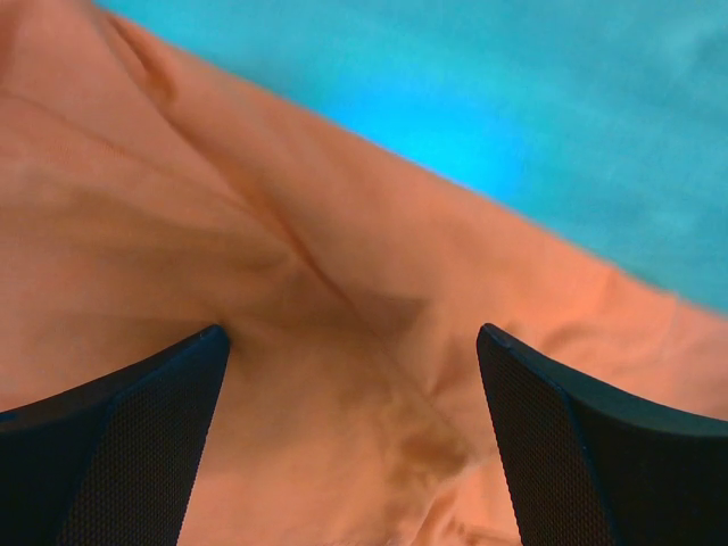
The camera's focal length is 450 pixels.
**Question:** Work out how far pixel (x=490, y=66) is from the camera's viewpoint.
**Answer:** about 15.7 cm

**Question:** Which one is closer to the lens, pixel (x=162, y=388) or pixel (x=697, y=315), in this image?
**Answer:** pixel (x=162, y=388)

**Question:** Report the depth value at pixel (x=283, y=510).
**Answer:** about 17.4 cm

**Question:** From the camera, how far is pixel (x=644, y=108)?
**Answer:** about 18.7 cm

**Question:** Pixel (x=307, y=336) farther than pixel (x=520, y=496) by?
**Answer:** about 5.2 cm

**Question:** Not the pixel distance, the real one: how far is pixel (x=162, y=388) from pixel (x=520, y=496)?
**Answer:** about 9.0 cm

